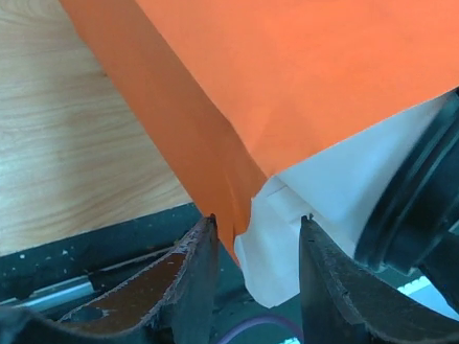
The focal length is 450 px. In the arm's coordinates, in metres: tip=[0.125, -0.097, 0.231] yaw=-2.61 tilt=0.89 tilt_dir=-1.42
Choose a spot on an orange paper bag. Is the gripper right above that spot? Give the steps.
Orange paper bag: at (203, 4)
Spot straight below the gripper: (135, 169)
Offset right in the image ≈ -0.016 m (as if seen from straight overhead; perspective puts the point's pixel right of the landing spot)
Offset up in the image ≈ 0.072 m
Image right, in the arm's axes = (cos(yaw), sin(yaw)) = (cos(-2.61), sin(-2.61)) = (-0.862, -0.507)
Image up, in the arm's axes = (-sin(yaw), cos(yaw)) = (0.507, -0.862)
Move = offset right × image right + offset up × image up = -0.016 × (-0.862, -0.507) + 0.072 × (0.507, -0.862) = (0.050, -0.054) m
Target = tip + move = (0.125, -0.097) + (0.050, -0.054) = (0.175, -0.151) m
Length of the move = √(0.050² + (-0.054)²) = 0.074 m
Lined up (within 0.02 m)? 0.074 ≥ 0.02, so no
